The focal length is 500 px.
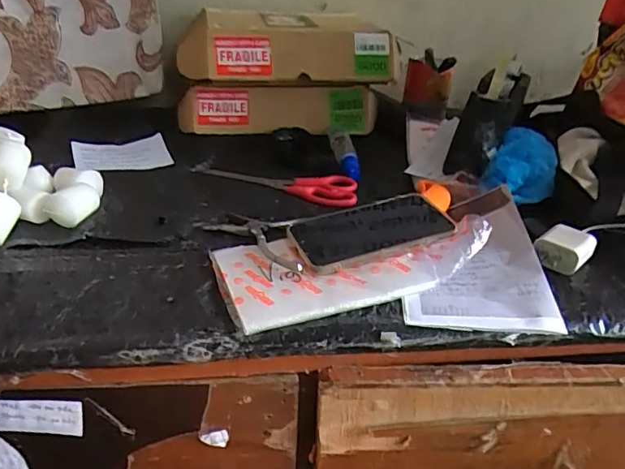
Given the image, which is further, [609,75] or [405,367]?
[609,75]

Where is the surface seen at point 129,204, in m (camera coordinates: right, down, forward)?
(-0.206, -0.034, 0.553)

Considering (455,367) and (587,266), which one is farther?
(587,266)

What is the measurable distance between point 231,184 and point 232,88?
17.1 centimetres

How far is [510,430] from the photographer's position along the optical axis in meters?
0.41

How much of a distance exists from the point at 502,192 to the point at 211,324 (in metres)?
0.36

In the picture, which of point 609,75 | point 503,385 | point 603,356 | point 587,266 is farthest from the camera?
point 609,75

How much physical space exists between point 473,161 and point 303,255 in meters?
0.27

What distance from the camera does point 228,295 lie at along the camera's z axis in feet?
1.40

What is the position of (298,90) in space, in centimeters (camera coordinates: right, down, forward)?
(-2.1, -20.9, 73.4)

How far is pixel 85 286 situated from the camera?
1.408 ft

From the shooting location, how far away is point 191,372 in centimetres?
39.0

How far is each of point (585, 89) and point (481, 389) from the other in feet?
1.61

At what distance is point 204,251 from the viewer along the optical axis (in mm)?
483

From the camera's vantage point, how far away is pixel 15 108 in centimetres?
71.4

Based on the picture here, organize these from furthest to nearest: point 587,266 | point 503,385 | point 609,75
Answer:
point 609,75
point 587,266
point 503,385

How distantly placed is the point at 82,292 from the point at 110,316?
1.78 inches

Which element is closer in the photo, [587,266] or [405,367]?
[405,367]

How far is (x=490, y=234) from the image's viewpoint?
489 millimetres

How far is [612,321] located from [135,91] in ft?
2.15

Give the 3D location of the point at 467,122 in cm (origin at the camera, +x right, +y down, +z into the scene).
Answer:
(18.8, -13.7, 62.4)

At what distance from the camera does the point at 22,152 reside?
0.52m

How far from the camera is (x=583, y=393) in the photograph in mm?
410
